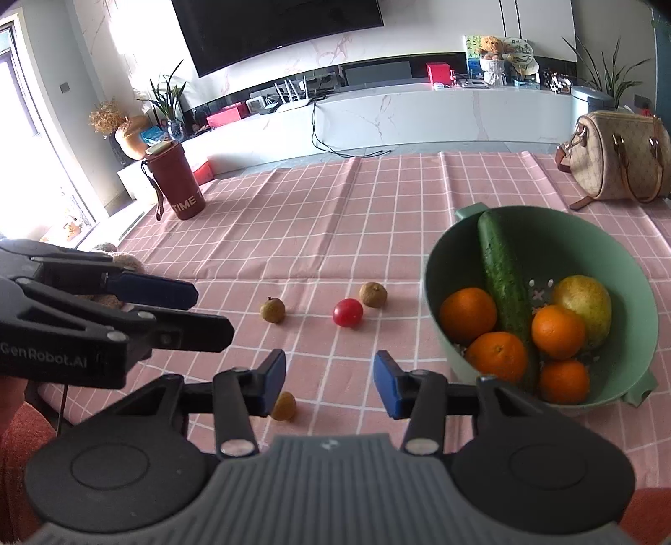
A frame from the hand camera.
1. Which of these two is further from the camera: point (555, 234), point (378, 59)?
Point (378, 59)
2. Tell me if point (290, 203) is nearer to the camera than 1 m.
Yep
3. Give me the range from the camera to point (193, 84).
1.71 m
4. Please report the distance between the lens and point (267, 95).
1.74 m
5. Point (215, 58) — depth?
1.48 m
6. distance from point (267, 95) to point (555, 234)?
1.99 m
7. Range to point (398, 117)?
1.47 m
